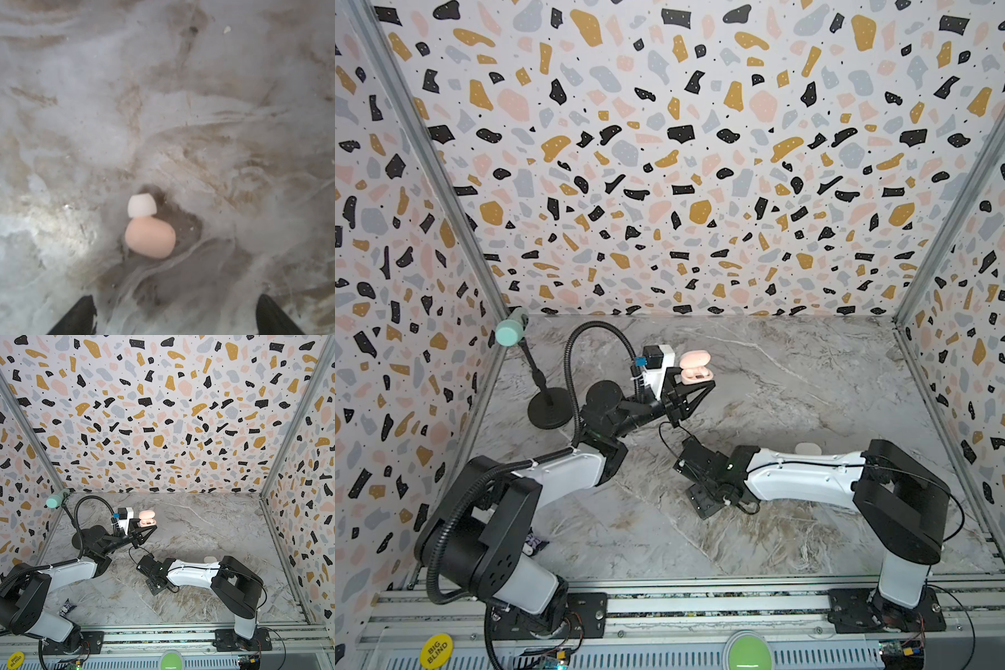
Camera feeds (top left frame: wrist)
Q1. Do you know how far the fingertips are from the loose earbud at (x=150, y=238)? (in cm) No need to be exact. Spell it out.
A1. Three centimetres

